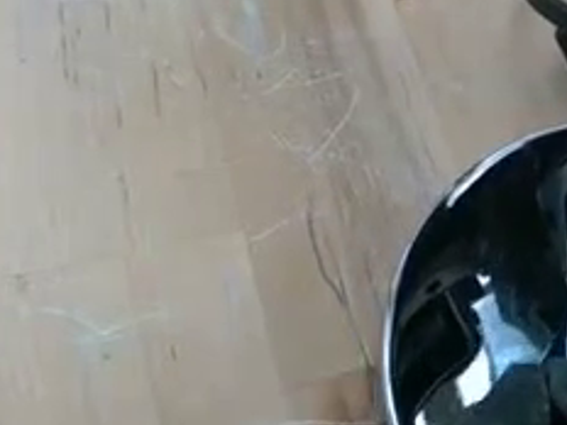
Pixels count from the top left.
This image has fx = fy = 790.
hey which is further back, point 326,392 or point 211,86 Point 211,86
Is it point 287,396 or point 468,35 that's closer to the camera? Point 287,396
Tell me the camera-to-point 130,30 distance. Approximately 18.4 cm
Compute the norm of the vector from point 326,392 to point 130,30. Approximately 9.2 cm
